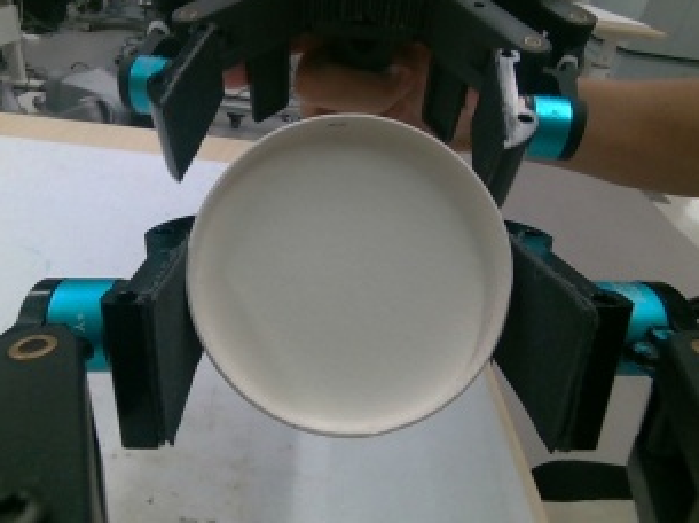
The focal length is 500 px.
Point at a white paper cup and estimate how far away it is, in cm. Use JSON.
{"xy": [349, 264], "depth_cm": 8.9}
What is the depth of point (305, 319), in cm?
8.7
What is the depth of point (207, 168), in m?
0.523
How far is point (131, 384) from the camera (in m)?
0.075
